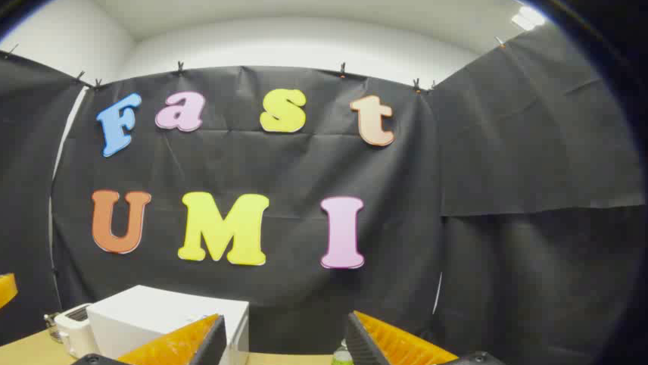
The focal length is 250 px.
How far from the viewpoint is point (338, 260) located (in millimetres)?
873

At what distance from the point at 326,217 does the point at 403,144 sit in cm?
49.7

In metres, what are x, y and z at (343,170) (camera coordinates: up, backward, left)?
(0.058, -0.977, -0.079)

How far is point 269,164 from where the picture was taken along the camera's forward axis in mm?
949

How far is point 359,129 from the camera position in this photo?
1024 millimetres

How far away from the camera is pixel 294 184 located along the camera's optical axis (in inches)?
37.07

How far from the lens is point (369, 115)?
3.434ft

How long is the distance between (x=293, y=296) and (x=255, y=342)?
0.283m

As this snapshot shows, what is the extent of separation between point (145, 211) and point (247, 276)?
525mm

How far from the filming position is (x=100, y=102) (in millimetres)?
806

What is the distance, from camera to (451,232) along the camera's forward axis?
2.983ft

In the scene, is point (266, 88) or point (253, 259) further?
point (266, 88)

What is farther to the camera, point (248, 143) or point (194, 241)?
point (248, 143)

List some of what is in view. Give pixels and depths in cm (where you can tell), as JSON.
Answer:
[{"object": "microwave", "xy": [154, 319], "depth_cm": 39.4}, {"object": "white toaster", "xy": [75, 331]}]

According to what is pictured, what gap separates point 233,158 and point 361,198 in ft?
1.773

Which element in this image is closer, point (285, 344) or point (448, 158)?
point (285, 344)

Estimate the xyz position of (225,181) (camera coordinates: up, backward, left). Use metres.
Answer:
(0.013, -0.902, 0.386)

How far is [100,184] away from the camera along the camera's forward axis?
75.6 centimetres
